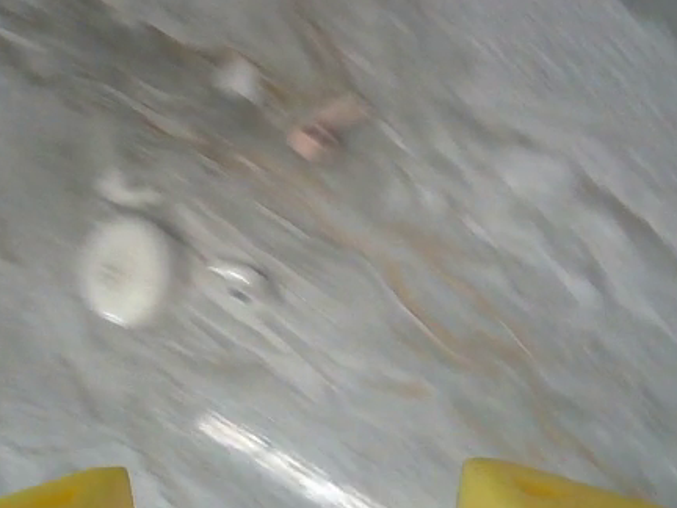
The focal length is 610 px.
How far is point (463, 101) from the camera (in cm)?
22.5
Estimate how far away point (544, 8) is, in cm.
21.4
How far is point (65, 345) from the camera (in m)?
0.314
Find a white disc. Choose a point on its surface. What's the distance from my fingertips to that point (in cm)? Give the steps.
Where the fingertips would meet: at (295, 492), depth ~ 9.3 cm
White disc: at (127, 256), depth ~ 27.2 cm
Ahead = object depth - fingertip depth = 27.2 - 9.3 = 17.9 cm
Right of the fingertips ~ -7.3 cm
Down from the fingertips ~ -3.7 cm
Distance = sqrt(ahead**2 + right**2 + down**2) = sqrt(17.9**2 + (-7.3)**2 + (-3.7)**2) = 19.7 cm
